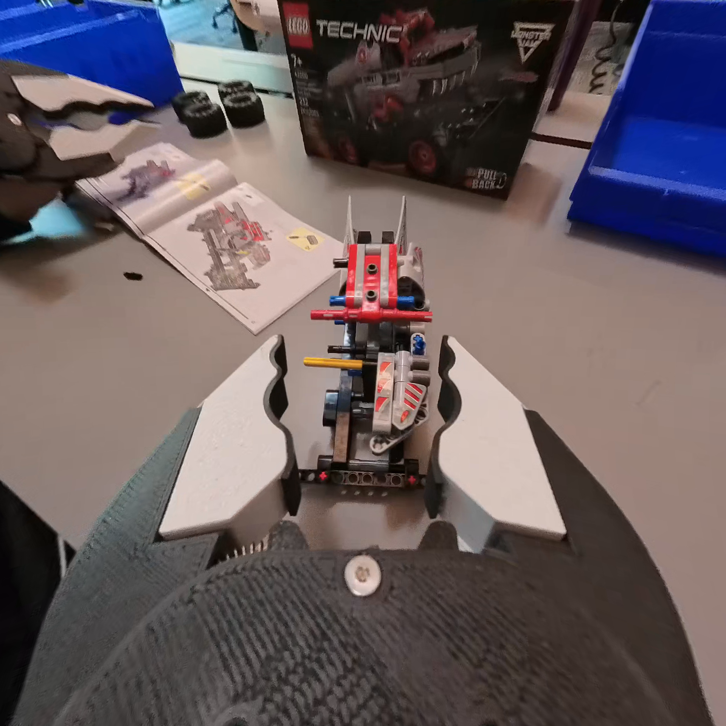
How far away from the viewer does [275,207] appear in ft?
1.096

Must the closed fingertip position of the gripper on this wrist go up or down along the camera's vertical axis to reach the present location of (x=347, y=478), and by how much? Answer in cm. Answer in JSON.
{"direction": "down", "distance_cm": 7.9}

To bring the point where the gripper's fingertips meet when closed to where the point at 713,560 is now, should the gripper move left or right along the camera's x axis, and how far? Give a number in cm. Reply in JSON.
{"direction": "right", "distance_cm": 17.9}

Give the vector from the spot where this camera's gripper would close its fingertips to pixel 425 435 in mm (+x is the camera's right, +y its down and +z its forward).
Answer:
(40, 61, 44)

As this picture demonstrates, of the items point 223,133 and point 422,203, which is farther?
point 223,133

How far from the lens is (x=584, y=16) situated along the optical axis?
14.32 inches

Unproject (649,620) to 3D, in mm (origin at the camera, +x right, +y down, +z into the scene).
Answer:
(45, 41, 48)

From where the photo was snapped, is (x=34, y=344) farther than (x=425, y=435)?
Yes

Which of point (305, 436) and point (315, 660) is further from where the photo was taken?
point (305, 436)

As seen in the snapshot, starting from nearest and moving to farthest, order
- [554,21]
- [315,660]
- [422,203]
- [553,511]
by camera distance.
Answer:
[315,660] < [553,511] < [554,21] < [422,203]

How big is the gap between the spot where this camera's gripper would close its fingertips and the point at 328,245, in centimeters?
18.3

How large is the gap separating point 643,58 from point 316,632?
0.627 metres

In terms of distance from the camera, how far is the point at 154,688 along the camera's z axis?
0.039 m

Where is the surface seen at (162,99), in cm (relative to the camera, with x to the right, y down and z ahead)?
(-33.2, -43.6, 50.4)

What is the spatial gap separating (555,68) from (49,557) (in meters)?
0.508

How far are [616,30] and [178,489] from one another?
2041 millimetres

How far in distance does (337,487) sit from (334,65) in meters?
0.395

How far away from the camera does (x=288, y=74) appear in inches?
22.32

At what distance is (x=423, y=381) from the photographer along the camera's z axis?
0.141m

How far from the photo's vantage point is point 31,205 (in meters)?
0.300

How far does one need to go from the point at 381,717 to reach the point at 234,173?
479 millimetres

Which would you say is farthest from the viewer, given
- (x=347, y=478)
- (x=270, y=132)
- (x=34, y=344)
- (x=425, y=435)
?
(x=270, y=132)

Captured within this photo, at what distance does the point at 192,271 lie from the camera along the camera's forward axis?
0.946 feet

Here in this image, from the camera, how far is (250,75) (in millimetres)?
573

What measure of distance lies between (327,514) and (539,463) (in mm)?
136

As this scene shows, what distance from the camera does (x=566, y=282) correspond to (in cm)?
26.1

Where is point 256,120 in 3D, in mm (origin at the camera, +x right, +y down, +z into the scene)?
(-159, -361, 454)
